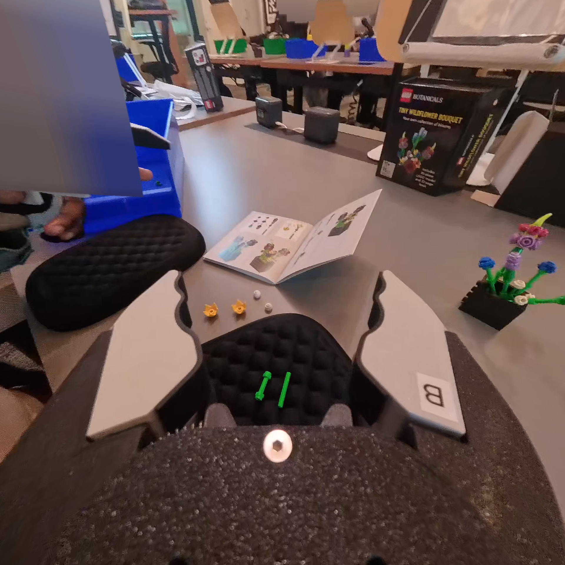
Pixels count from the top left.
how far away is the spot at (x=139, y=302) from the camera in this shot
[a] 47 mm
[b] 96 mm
b
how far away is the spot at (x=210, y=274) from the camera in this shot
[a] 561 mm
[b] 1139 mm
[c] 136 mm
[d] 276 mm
d
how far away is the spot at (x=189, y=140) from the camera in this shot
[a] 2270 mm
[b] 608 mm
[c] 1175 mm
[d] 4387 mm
b
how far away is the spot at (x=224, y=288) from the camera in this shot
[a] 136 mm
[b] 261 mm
b
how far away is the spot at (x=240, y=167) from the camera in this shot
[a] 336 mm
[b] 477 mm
b
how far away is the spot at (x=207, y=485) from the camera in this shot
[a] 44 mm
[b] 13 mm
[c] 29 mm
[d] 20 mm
a
